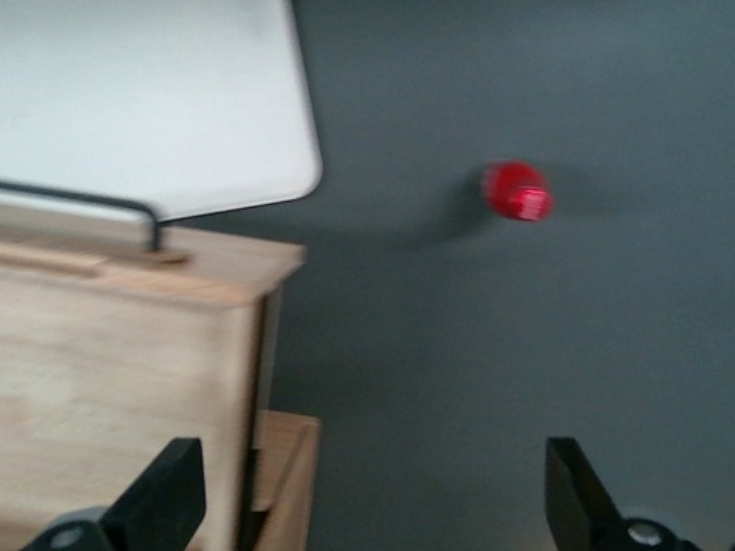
Please tell me the depth of point (x=279, y=103) as seen from the camera. Give it in centimetres.
61.2 cm
Does point (x=279, y=190) sit beyond the 90 cm mark from the camera? True or false?
false
What's the z-distance of point (x=533, y=421) from the camera, in centimetres?
68.9 cm
need distance point (x=279, y=103) to point (x=533, y=421)
Give it in centimetres.
46.6 cm
Measure point (x=279, y=190) to point (x=231, y=113), straight line. Give it in centimetres.
9.5 cm
How far off is point (x=310, y=126) from point (x=399, y=332), in centimetres?
25.0 cm
What is the distance between the camera and point (x=310, y=126), in centimetres?
61.3 cm
